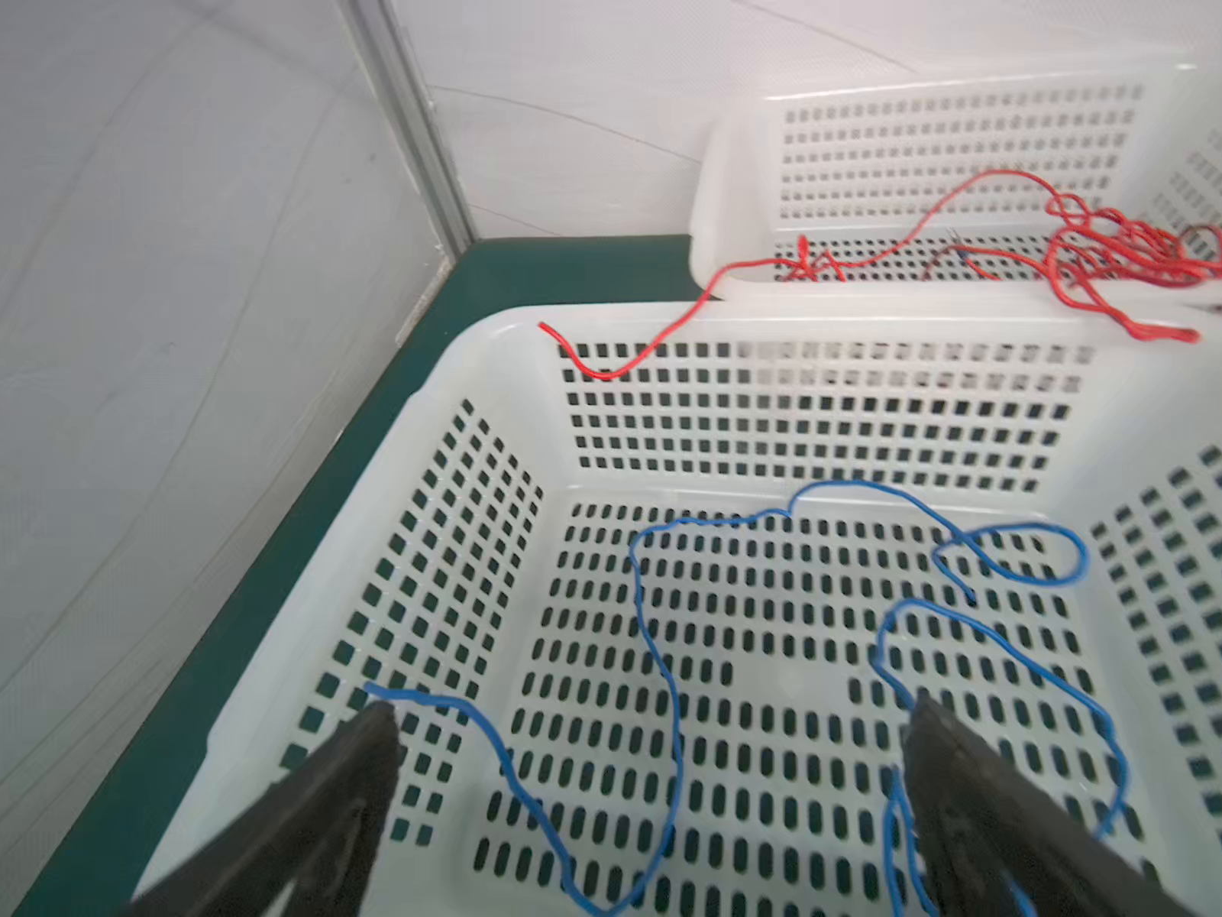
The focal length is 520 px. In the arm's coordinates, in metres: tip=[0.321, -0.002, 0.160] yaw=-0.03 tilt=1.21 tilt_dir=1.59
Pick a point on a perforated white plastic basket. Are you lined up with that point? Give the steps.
Perforated white plastic basket: at (1189, 453)
Going straight down, the gripper lands at: (693, 845)
Gap right in the picture ~ 0.211 m
Gap up in the picture ~ 0.107 m
Picture right, in the arm's axes = (cos(yaw), sin(yaw)) = (cos(-0.03), sin(-0.03)) = (1.000, -0.030)
Picture up, in the arm's axes = (-sin(yaw), cos(yaw)) = (0.030, 1.000)
Move = gap right * picture right + gap up * picture up = 0.211 * (1.000, -0.030) + 0.107 * (0.030, 1.000) = (0.214, 0.101) m
New position = tip + move = (0.321, -0.002) + (0.214, 0.101) = (0.535, 0.099) m
Distance to move = sqrt(0.214**2 + 0.101**2) = 0.237 m
Lined up (within 0.02 m)? 0.237 >= 0.02, so no
